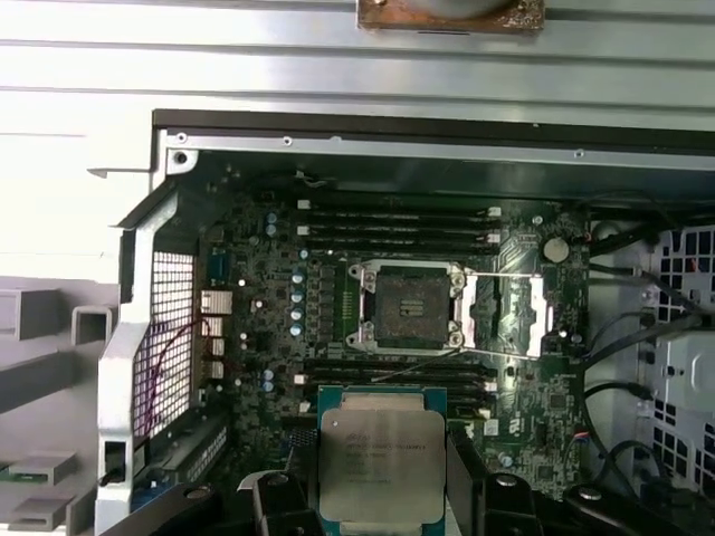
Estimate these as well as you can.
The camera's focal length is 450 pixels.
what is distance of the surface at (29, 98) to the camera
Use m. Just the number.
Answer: 0.378
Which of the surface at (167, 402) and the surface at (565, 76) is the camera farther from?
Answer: surface at (565, 76)
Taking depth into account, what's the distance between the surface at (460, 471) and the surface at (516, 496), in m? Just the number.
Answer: 0.027
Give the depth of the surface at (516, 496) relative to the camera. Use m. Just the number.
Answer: 0.103
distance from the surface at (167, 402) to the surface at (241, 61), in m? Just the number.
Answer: 0.282
